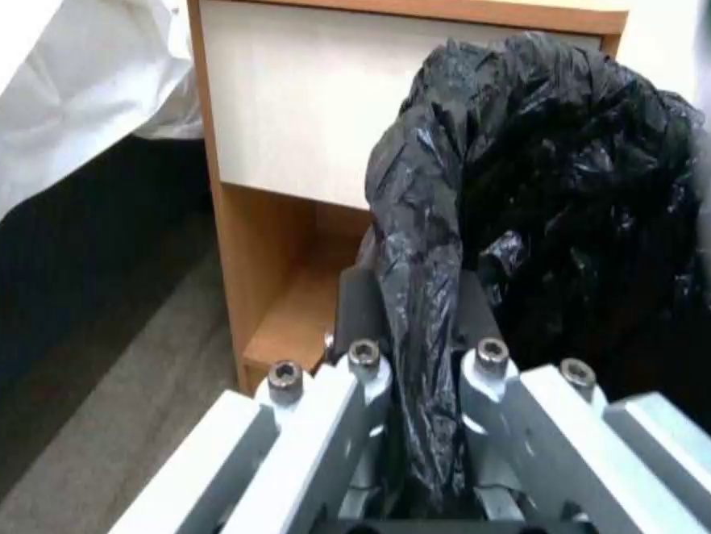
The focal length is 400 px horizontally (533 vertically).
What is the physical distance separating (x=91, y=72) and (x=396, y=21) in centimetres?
24.6

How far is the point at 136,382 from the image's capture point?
2.059 feet

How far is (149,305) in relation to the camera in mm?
748

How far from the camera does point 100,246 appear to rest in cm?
44.1

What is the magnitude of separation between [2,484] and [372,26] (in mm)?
622

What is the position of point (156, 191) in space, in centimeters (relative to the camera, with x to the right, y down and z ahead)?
(-26.0, -7.4, 51.8)

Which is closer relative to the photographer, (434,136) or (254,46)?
(434,136)

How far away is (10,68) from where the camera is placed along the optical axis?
8.36 inches

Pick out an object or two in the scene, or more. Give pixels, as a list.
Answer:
- black bag [561,190]

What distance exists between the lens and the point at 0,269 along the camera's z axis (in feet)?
1.121

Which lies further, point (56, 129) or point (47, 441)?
point (47, 441)

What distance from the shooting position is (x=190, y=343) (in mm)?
684

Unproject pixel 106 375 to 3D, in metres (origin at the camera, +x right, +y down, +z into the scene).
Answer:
(-0.399, 0.131, 0.636)

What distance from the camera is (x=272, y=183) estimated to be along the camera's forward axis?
43.8 cm

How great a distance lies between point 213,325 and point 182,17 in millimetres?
443

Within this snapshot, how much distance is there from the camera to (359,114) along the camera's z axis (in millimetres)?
374

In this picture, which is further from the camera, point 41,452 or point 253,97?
point 41,452

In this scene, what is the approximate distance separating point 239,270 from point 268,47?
23.6 centimetres
